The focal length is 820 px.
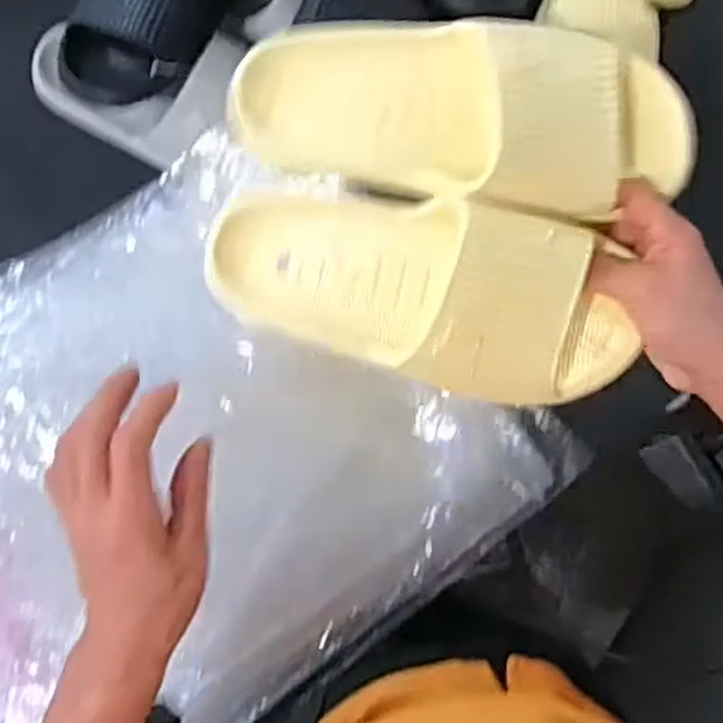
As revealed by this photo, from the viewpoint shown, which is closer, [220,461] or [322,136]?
[322,136]

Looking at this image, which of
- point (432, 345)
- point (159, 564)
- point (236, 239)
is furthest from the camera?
point (236, 239)

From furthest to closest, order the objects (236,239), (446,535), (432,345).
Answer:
(446,535) → (236,239) → (432,345)

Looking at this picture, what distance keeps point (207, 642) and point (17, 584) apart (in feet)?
0.46

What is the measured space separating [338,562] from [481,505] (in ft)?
0.35

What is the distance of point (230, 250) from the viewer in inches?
18.63

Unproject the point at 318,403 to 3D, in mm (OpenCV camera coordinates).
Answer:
(-32, 30, 598)

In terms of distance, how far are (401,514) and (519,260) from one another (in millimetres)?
231

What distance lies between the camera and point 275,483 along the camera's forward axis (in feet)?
1.93

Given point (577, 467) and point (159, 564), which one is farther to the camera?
point (577, 467)

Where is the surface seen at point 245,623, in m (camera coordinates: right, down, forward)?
(-0.079, 0.177, 0.558)

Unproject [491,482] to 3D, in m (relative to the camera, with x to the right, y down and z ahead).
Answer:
(0.091, 0.085, 0.582)

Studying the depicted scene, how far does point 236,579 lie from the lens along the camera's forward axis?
0.57 m

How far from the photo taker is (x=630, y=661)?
3.162 ft

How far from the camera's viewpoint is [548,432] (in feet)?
1.94

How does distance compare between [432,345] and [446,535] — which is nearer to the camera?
[432,345]

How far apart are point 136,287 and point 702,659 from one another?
739mm

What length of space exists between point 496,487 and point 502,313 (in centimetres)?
19.2

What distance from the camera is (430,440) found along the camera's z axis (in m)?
0.59

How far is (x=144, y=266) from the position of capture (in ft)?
1.99

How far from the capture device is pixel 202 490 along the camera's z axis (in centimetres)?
40.8

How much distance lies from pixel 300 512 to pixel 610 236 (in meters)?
0.28

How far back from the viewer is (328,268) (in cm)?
47.5
